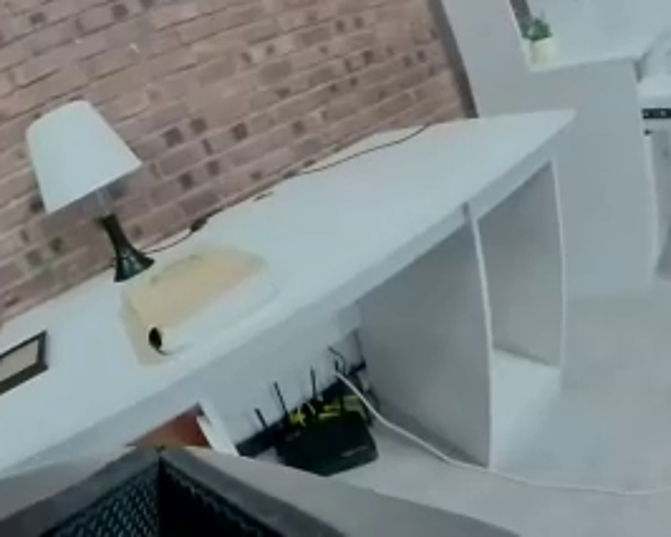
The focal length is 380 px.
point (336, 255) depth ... 0.50 metres
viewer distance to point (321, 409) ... 1.19 metres
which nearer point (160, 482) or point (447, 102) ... Point (160, 482)
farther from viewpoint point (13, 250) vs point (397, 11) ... Point (397, 11)
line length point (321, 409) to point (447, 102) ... 1.18 metres
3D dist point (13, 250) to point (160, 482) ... 0.89 metres
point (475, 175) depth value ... 0.62 metres
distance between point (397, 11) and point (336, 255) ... 1.18 metres
